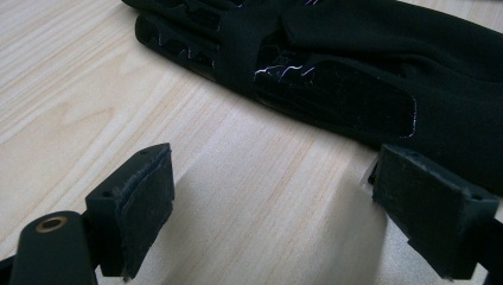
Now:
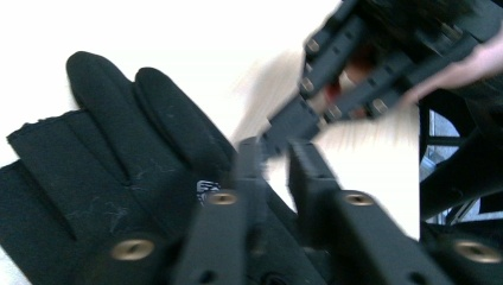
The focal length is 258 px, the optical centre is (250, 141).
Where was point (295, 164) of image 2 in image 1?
on the gripper
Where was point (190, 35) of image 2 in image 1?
out of view
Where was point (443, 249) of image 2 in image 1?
on the gripper
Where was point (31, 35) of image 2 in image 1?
out of view
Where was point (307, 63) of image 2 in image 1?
out of view
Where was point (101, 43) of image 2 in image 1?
out of view
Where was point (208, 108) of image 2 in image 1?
out of view
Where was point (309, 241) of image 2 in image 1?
on the gripper
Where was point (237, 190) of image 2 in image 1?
on the gripper
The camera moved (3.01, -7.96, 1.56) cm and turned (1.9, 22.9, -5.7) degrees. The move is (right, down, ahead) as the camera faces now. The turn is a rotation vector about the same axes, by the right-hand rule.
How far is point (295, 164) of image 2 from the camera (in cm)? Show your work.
In image 1: it moves with the camera, so can't triangulate
Estimated depth ≈ 9.2 cm
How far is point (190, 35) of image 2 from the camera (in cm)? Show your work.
In image 1: out of view, so can't triangulate
Estimated depth ≈ 20.5 cm
